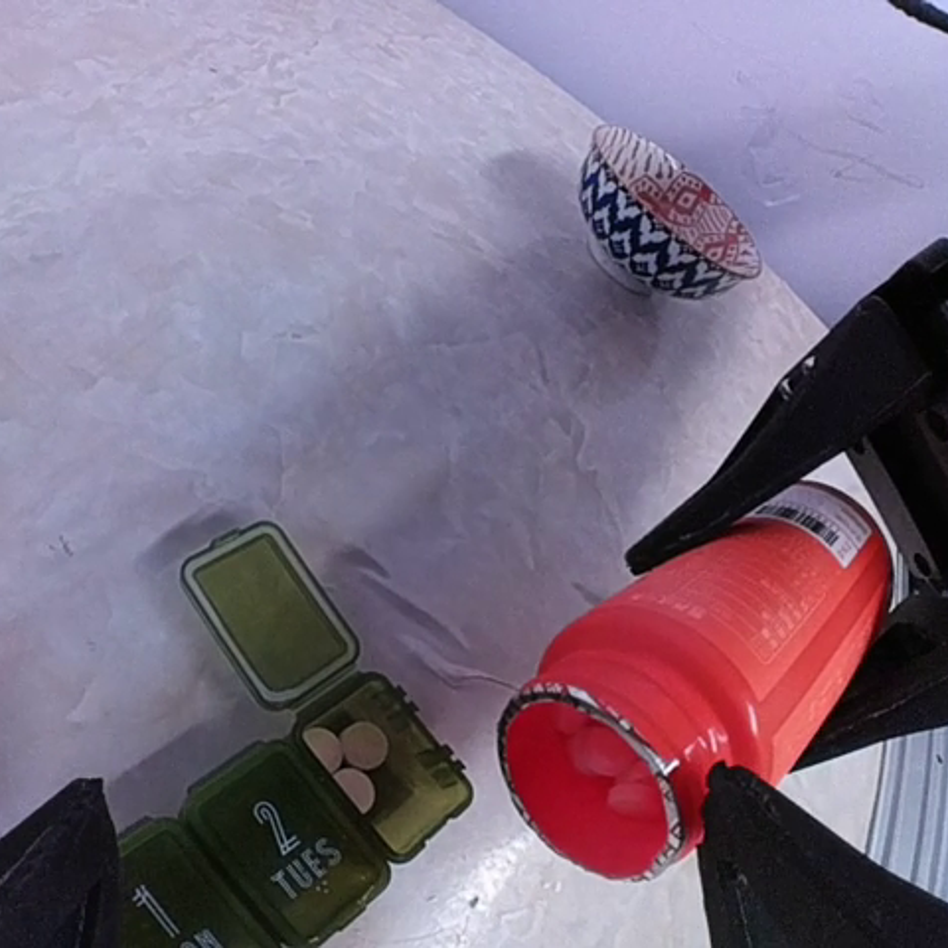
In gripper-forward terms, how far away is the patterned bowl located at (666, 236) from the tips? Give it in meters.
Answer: The patterned bowl located at (666, 236) is 0.253 m ahead.
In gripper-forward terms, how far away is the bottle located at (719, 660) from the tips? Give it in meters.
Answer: The bottle located at (719, 660) is 0.016 m ahead.
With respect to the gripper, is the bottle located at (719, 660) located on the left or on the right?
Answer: The answer is right.
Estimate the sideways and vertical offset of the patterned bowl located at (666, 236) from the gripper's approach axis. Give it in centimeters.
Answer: In the gripper's own frame, pointing the fingers straight at the patterned bowl located at (666, 236) calls for a shift of 12.5 cm to the right and 5.7 cm up.
